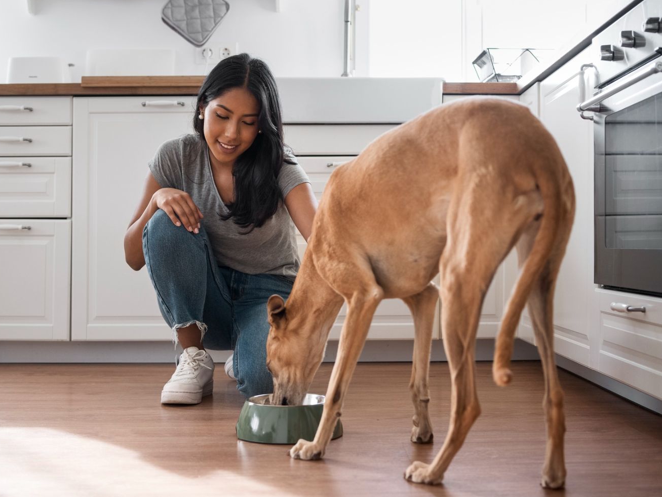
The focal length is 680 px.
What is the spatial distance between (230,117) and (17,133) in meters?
1.30

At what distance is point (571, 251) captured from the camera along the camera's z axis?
2.12 meters

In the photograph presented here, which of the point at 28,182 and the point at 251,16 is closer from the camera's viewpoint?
the point at 28,182

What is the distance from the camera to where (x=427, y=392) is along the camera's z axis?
1447mm

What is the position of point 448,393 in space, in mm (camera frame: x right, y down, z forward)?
(349, 432, 2052)

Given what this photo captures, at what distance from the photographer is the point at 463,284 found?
41.1 inches

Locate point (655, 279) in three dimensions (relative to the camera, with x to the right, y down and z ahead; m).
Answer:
(0.72, 0.07, 1.54)

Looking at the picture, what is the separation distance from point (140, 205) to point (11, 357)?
1157mm

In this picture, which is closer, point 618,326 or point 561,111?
point 618,326

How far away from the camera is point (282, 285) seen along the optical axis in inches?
80.7

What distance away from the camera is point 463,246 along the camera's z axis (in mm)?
1045

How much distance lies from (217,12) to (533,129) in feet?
9.06

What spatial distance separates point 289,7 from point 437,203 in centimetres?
265

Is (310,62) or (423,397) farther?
(310,62)

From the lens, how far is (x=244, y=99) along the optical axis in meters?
1.76

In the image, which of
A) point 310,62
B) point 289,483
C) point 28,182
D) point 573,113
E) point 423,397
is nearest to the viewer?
point 289,483

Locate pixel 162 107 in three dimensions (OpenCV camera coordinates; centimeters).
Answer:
(-66, -55, 265)

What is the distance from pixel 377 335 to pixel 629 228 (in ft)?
3.88

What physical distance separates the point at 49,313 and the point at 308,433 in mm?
1579

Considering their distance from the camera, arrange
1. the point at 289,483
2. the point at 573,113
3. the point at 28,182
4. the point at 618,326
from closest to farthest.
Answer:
the point at 289,483 < the point at 618,326 < the point at 573,113 < the point at 28,182

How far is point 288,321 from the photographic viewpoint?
1.48 metres

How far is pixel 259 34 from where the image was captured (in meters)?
3.52

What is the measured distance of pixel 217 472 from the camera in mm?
1261
